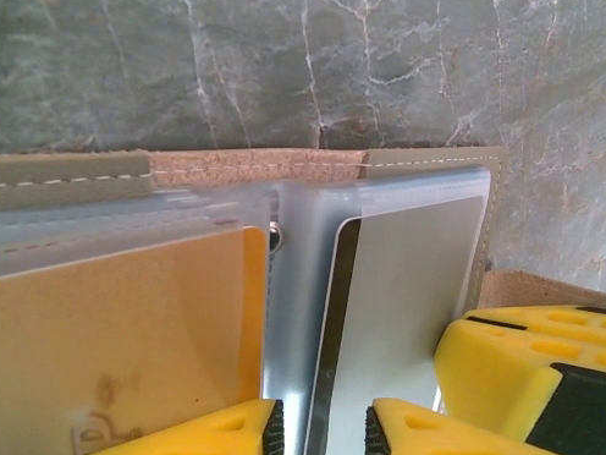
Before approaching the tan-orange card at (92, 351), how far must I move horizontally and vertically to be lined up?
Answer:
Left: 3.1cm / up: 3.1cm
